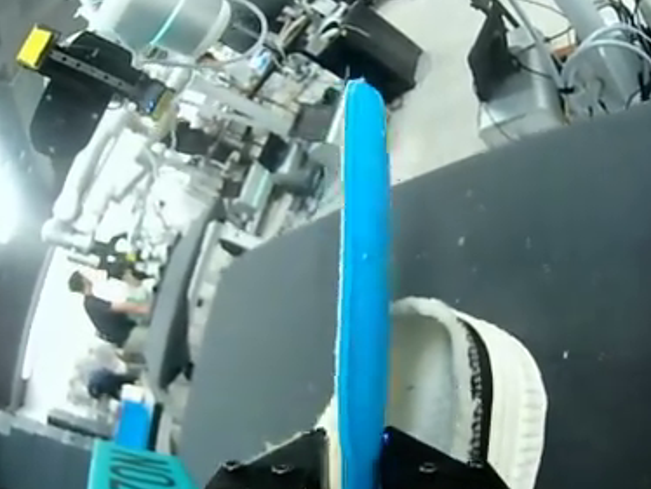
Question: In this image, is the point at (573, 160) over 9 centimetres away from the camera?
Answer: Yes.

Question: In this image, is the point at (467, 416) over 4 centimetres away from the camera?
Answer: Yes.

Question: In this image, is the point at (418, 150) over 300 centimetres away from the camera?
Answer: No.

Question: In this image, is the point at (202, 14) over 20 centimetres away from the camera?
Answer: Yes.

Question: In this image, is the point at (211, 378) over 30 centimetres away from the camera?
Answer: Yes.

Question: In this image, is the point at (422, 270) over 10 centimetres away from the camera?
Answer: Yes.

